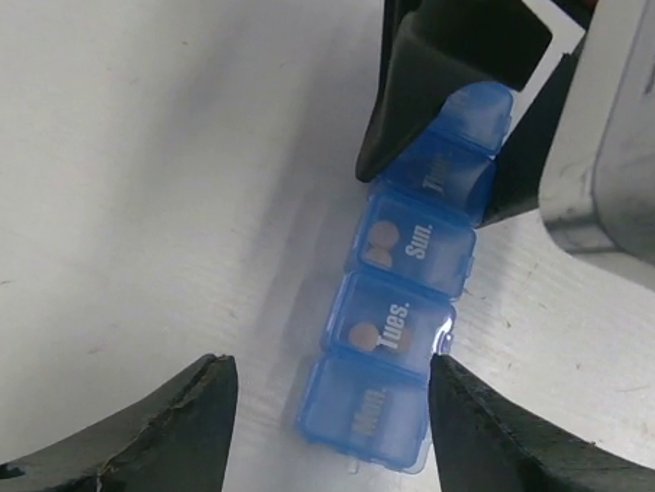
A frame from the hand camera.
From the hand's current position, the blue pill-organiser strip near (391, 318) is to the right.
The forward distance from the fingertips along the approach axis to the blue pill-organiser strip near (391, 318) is 3.0 centimeters.
